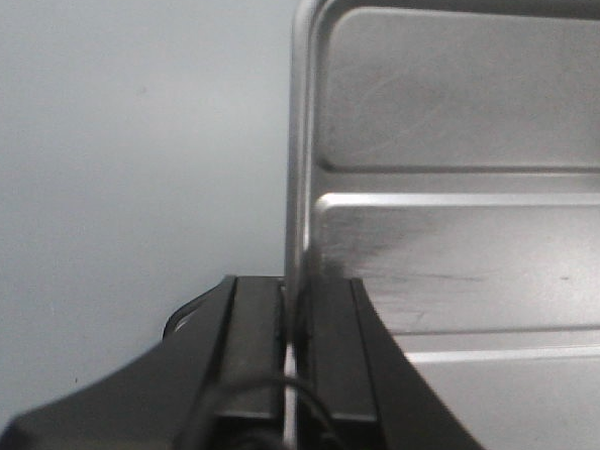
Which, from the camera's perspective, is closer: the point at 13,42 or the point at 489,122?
the point at 489,122

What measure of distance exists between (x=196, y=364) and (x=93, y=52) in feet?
3.04

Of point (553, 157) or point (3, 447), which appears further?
point (553, 157)

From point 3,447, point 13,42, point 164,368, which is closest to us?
point 3,447

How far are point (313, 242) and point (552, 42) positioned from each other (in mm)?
77

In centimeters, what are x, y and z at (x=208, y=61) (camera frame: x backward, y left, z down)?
(-89.6, 16.4, -29.5)

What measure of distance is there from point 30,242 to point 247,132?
454 millimetres

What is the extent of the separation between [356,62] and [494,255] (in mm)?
67

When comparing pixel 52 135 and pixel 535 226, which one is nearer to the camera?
pixel 535 226

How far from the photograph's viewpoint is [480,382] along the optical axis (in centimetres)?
15.8

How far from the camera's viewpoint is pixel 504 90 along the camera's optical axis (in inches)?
5.08

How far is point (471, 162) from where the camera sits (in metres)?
0.14

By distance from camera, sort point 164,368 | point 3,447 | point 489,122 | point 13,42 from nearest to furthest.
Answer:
1. point 3,447
2. point 164,368
3. point 489,122
4. point 13,42

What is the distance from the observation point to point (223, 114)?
3.079 ft

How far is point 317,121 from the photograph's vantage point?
0.12 m

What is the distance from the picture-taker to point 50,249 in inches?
37.02

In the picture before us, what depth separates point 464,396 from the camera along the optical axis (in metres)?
0.16

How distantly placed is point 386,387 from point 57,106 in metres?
0.97

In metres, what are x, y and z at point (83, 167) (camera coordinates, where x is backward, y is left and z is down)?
(-0.928, 0.401, -0.106)

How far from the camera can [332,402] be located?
2.99 inches

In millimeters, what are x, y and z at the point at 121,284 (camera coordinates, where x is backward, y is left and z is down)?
(-971, 342, 113)

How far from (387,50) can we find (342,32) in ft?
0.04

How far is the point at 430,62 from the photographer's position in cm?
12.2
